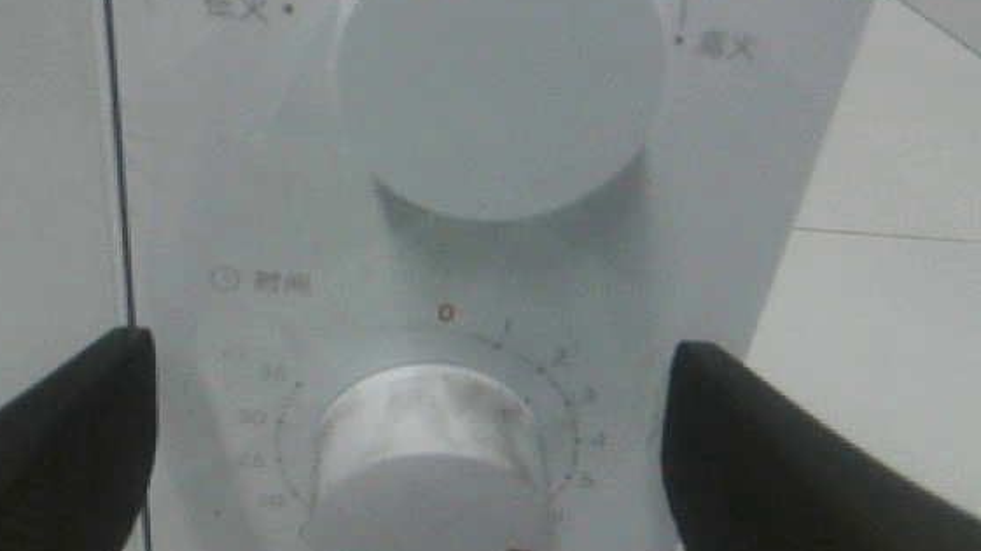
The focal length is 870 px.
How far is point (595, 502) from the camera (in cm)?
14.9
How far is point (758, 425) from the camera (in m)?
0.101
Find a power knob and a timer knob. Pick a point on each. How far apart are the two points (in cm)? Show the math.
Power knob: at (500, 69), depth ≈ 9.4 cm
Timer knob: at (431, 481), depth ≈ 12.3 cm
Difference across the image ≈ 5.5 cm
Depth difference = 12.3 − 9.4 = 2.9 cm
Total distance = √(difference across the image² + depth difference²) = √(5.5² + 2.9²) = 6.2 cm
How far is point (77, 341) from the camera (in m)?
0.131
